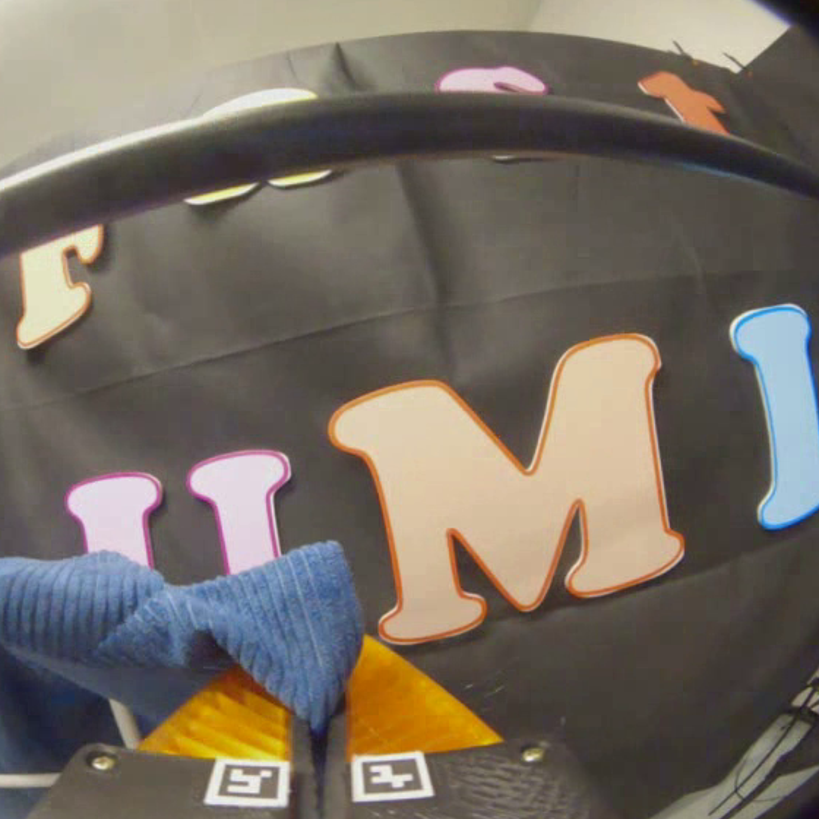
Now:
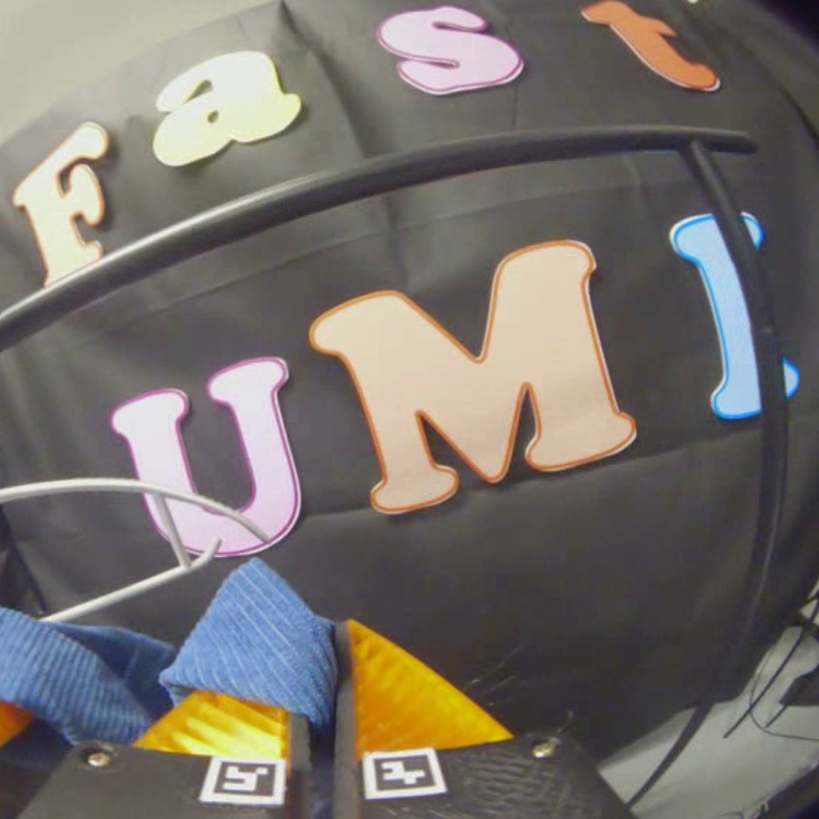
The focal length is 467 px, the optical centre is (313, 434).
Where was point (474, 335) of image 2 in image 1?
[526, 441]
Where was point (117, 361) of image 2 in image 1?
[85, 431]
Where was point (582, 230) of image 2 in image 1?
[648, 323]
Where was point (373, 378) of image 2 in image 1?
[400, 485]
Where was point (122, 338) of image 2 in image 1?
[95, 403]
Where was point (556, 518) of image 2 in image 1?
[589, 645]
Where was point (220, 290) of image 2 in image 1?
[221, 359]
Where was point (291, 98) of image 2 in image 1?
hidden
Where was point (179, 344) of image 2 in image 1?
[162, 420]
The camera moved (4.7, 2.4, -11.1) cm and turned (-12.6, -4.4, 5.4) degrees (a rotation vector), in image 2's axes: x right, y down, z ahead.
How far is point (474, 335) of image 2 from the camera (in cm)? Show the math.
Same point in image 1: (526, 441)
Lens distortion: too large to triangulate
Depth ≈ 50.1 cm
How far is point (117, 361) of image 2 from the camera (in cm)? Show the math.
Same point in image 1: (85, 431)
Lens distortion: too large to triangulate
Depth ≈ 66.8 cm
